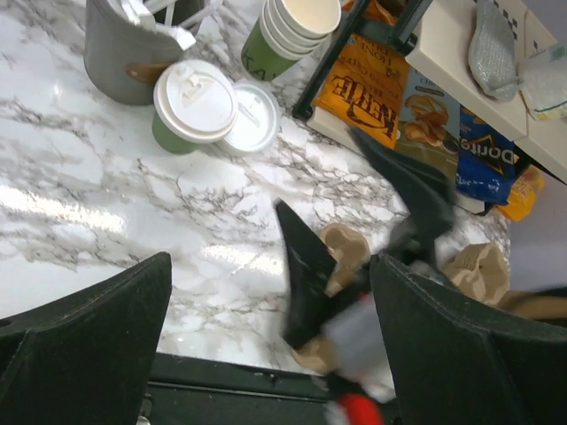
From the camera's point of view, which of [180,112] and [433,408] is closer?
[433,408]

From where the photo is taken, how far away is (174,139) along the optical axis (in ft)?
1.281

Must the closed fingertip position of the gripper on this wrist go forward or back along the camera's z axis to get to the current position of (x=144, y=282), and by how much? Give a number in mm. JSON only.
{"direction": "back", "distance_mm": 30}

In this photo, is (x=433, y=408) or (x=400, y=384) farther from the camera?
(x=400, y=384)

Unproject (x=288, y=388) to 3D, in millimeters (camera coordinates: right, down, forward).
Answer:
(4, 250, 503)

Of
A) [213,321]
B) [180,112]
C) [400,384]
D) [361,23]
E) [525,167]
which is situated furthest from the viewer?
[525,167]

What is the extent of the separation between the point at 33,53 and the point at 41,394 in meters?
0.462

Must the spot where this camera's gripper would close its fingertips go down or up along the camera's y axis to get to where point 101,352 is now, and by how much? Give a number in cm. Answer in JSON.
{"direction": "down", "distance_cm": 1.7}

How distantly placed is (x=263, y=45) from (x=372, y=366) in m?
0.431

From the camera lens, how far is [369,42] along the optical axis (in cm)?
63.1

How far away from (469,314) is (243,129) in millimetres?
422

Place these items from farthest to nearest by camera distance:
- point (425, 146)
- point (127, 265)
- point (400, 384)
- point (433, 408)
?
point (425, 146) → point (127, 265) → point (400, 384) → point (433, 408)

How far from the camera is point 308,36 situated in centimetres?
41.9

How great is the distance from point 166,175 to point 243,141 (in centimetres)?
11.0

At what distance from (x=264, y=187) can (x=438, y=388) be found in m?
0.454

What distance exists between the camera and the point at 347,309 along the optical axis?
0.221 metres

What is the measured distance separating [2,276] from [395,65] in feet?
2.178

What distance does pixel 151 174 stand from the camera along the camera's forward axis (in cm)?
44.2

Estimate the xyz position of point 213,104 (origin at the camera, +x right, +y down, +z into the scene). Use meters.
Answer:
(-0.078, -0.120, 0.371)

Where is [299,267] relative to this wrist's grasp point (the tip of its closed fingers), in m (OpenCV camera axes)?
(0.016, 0.019, 0.111)

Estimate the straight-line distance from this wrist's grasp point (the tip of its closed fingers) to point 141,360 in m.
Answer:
0.062

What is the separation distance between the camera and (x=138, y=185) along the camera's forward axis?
0.432m

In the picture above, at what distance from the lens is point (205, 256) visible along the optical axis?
1.520 ft

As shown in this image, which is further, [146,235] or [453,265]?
[453,265]

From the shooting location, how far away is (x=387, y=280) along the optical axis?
12.5 centimetres

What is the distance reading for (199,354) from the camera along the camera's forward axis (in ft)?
1.445

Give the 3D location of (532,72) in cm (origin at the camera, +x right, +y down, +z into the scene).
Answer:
(34.4, -20.2, 48.0)
